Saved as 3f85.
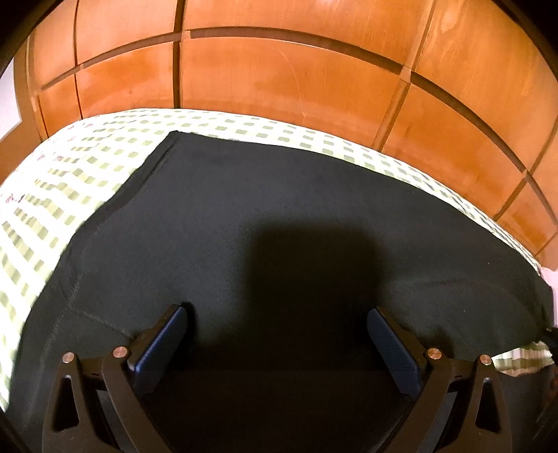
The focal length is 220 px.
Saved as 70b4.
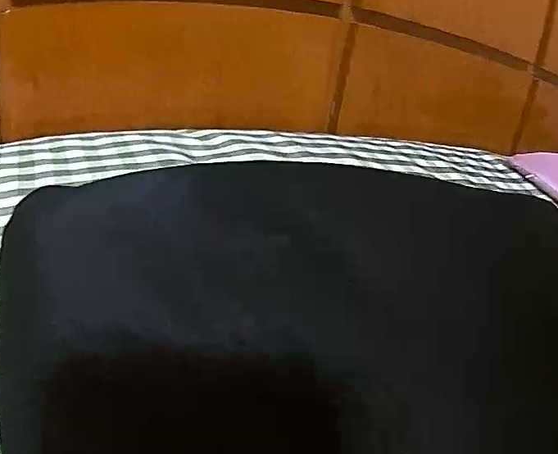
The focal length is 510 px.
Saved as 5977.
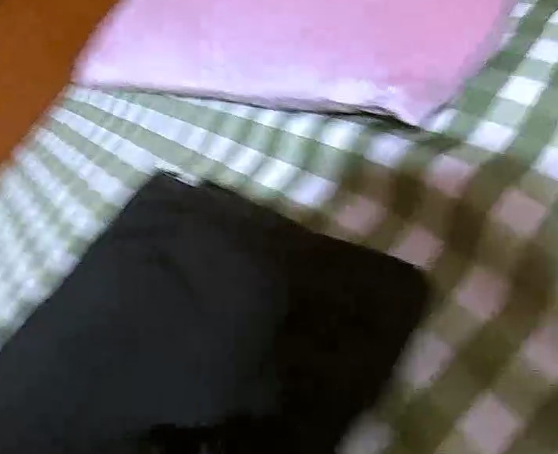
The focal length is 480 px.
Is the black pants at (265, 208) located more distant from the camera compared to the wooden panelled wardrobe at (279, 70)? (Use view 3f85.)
no

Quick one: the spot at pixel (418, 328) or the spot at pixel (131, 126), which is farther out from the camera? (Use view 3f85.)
Looking at the spot at pixel (131, 126) and the spot at pixel (418, 328), the one further back is the spot at pixel (131, 126).

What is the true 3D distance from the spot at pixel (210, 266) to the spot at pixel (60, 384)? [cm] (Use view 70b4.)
The real-world distance between the spot at pixel (210, 266) and the spot at pixel (60, 384) is approximately 6.6 centimetres.

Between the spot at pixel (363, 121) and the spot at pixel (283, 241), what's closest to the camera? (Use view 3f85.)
When the spot at pixel (363, 121) and the spot at pixel (283, 241) are compared by distance to the camera, the closer is the spot at pixel (283, 241).

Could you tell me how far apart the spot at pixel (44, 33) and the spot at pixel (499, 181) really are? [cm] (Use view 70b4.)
Taking depth into account, the spot at pixel (44, 33) and the spot at pixel (499, 181) are 53.6 centimetres apart.

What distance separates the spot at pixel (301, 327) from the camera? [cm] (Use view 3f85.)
Relative to the camera, the spot at pixel (301, 327) sits at a depth of 11.5 centimetres.

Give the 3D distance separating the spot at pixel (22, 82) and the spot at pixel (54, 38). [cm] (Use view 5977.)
The spot at pixel (22, 82) and the spot at pixel (54, 38) sit about 6.6 centimetres from each other.

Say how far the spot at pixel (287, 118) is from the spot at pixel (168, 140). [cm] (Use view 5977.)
The distance separating the spot at pixel (287, 118) and the spot at pixel (168, 140) is roughly 9.7 centimetres.

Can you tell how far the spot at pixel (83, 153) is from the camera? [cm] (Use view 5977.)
The spot at pixel (83, 153) appears at a camera distance of 38.5 centimetres.

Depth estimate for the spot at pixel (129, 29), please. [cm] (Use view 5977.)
The distance between the lens and the spot at pixel (129, 29) is 37.2 centimetres.

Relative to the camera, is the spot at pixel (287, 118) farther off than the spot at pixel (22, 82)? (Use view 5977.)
no

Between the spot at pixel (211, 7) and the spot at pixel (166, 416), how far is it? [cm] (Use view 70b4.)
Going straight from the spot at pixel (166, 416) to the spot at pixel (211, 7) covers 47.0 centimetres.

